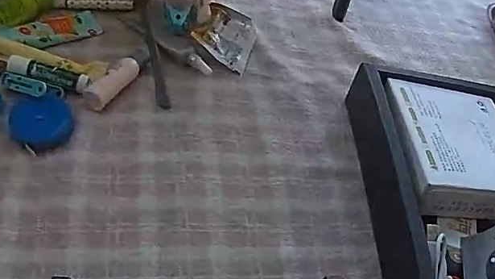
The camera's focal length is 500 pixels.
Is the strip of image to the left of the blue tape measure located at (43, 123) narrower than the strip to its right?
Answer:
yes
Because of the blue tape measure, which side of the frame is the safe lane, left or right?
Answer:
right
